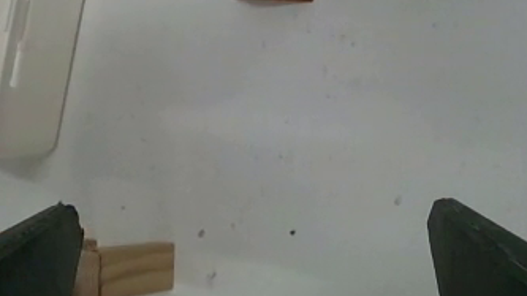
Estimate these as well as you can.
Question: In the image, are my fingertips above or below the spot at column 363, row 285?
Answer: Above

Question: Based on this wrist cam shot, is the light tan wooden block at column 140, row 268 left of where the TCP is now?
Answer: Yes

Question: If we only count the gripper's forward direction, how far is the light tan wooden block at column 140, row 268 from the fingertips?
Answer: About 9.6 cm

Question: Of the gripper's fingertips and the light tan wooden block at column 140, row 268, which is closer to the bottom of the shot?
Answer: The light tan wooden block at column 140, row 268

